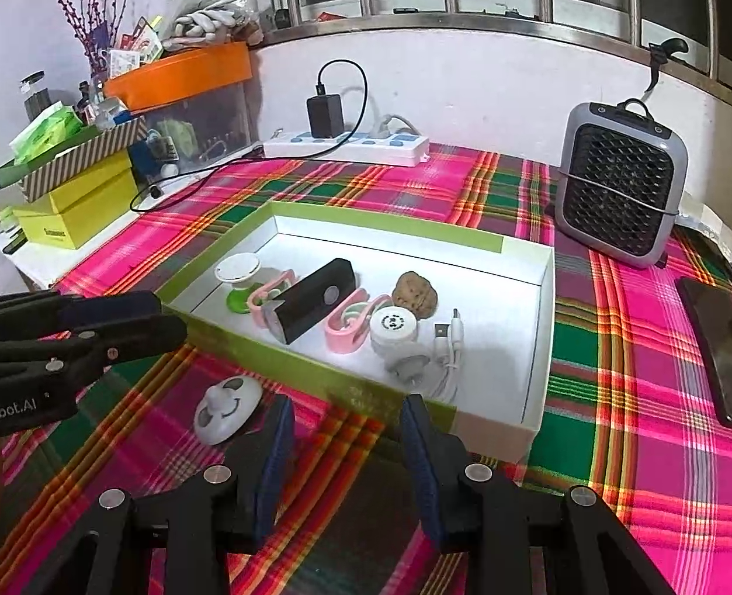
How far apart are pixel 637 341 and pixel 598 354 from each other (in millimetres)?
44

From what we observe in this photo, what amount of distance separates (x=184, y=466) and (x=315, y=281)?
0.453 ft

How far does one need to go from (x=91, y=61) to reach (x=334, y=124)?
648 millimetres

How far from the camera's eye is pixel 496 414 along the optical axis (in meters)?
0.175

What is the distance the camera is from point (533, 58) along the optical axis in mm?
389

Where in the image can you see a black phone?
(725, 355)

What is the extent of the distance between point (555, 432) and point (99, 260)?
0.477 meters

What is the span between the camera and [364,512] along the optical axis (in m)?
0.142

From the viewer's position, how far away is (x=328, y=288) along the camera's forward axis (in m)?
0.232

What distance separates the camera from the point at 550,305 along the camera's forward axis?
0.194 m

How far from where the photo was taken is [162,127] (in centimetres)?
50.6

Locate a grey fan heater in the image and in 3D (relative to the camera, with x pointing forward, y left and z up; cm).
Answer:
(621, 183), at (23.8, -21.8, 9.9)

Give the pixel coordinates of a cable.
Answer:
[448, 352]

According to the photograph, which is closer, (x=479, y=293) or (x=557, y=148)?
(x=479, y=293)

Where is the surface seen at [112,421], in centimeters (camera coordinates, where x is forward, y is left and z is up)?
(17.9, 16.3, -7.9)

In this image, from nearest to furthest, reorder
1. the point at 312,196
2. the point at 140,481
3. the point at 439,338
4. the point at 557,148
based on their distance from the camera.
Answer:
1. the point at 140,481
2. the point at 439,338
3. the point at 312,196
4. the point at 557,148

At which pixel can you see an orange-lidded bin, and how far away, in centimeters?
(183, 75), 42.9 centimeters

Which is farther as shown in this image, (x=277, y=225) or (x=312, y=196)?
(x=312, y=196)

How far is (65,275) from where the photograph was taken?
1.090 feet

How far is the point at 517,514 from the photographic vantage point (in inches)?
2.41

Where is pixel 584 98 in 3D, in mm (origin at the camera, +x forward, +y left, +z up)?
(388, -318, 289)
